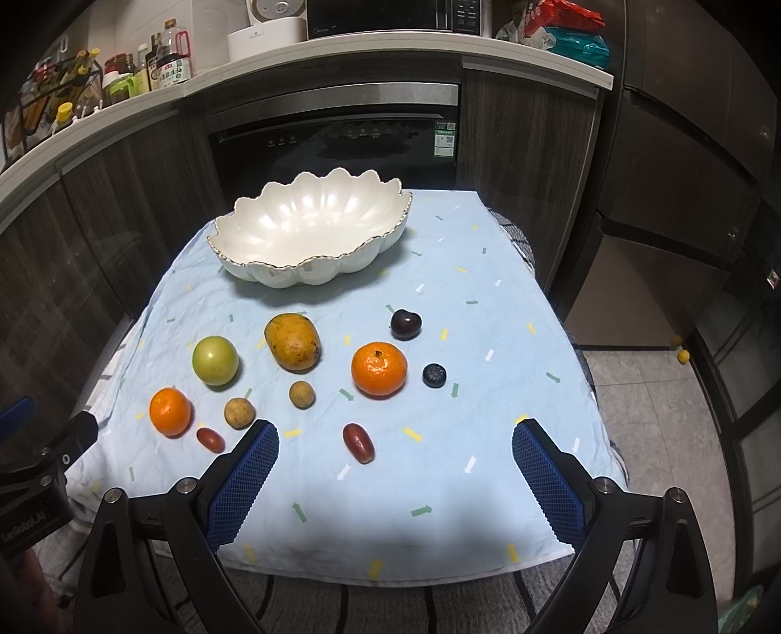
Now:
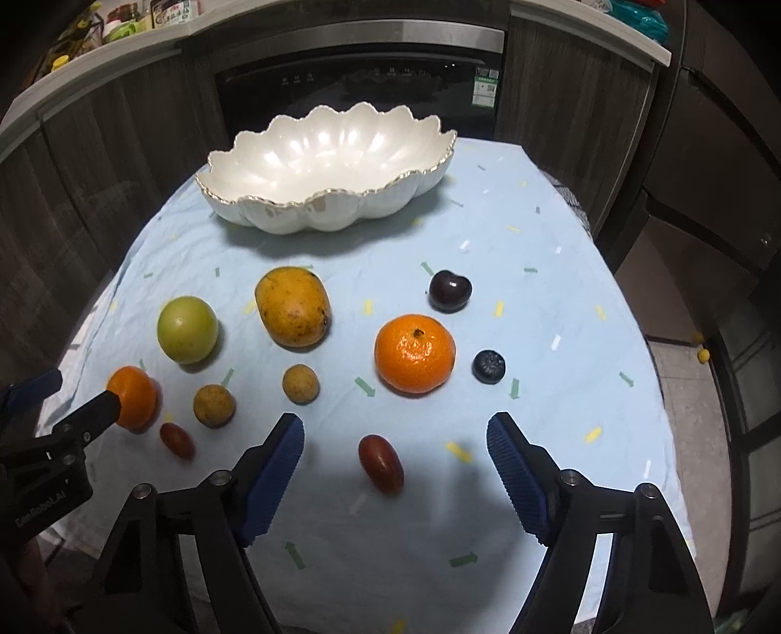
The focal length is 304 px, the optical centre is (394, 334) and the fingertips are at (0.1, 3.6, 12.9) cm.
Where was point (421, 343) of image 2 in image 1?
[380, 360]
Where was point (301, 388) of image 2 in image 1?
[302, 396]
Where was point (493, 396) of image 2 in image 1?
[438, 396]
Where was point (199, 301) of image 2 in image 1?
[224, 339]
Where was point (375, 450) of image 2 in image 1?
[354, 433]
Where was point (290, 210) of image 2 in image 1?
[287, 271]
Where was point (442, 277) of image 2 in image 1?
[399, 315]
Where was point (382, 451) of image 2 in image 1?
[358, 434]
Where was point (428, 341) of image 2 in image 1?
[385, 358]
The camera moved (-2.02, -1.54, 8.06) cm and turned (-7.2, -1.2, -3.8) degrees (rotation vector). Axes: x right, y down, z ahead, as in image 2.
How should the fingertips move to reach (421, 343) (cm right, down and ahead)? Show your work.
Same point in image 1: (380, 360)
Lens distortion: small
With the camera's turn undone = (380, 360) rotated by (7.2, 1.2, 3.8) degrees = (386, 321)
Shift in x = 386 - 421 = -35 px
Pixels from centre = 386 - 394 = -8 px
Depth = (focal length · move right - pixels from centre · move ahead) / shift = (304 · (-2.02) - (-8) · 8.06) / (-35) = (-614.08 - (-64.48)) / (-35) = -549.6 / (-35) = 15.7 cm
Right of the camera = (x - centre x) · depth / focal length = (421 - 394) · 15.7 / 304 = 1.4 cm
Down from the camera = (y - centre y) · depth / focal length = (343 - 334) · 15.7 / 304 = 0.5 cm
From the fingertips = (right, down, depth) - fingertips = (1.4, 0.5, 15.7) - (0.1, 3.6, 12.9) = (1.3, -3.1, 2.8) cm
Between the fingers? no
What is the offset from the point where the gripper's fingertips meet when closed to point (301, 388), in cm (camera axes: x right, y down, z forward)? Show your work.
Same point in image 1: (302, 396)
Lens distortion: small
With the camera's turn undone = (302, 396) rotated by (7.2, 1.2, 3.8) degrees = (308, 351)
Shift in y = 351 - 388 = -37 px
Pixels from centre = 351 - 334 = 17 px
Depth = (focal length · move down - pixels from centre · move ahead) / shift = (304 · (-1.54) - 17 · 8.06) / (-37) = (-468.16 - 137.02) / (-37) = -605.18 / (-37) = 16.4 cm
Right of the camera ≈ -5.2 cm
Down from the camera ≈ 3.0 cm
From the fingertips = (right, down, depth) - fingertips = (-5.2, 3.0, 16.4) - (0.1, 3.6, 12.9) = (-5.3, -0.6, 3.5) cm
Between the fingers? no
